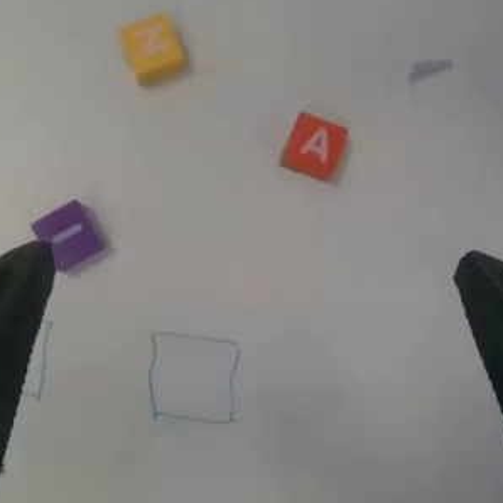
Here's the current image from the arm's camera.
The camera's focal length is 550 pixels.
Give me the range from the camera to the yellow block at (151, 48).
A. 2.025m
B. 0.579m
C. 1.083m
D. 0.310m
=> D. 0.310m
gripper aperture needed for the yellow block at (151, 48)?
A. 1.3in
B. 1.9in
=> A. 1.3in
